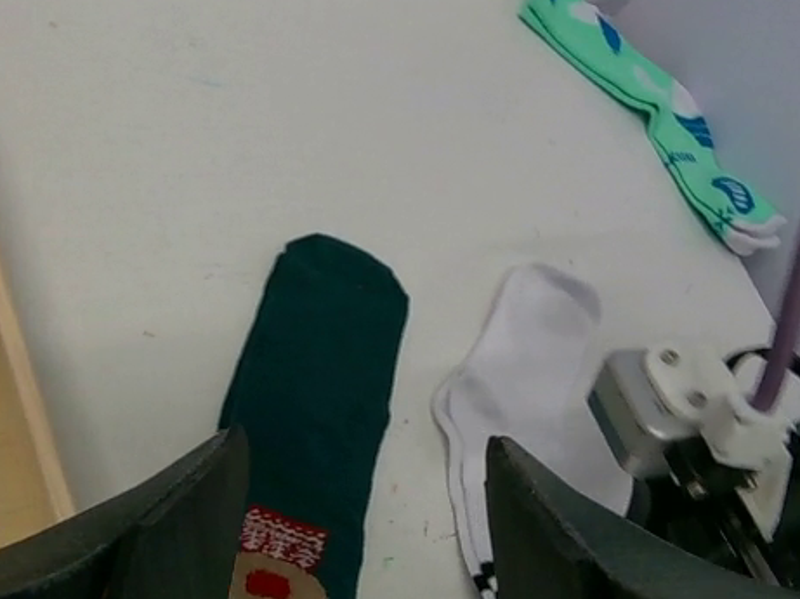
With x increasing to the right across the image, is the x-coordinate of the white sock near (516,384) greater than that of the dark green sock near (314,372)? yes
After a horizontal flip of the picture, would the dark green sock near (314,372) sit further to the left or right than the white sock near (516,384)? right
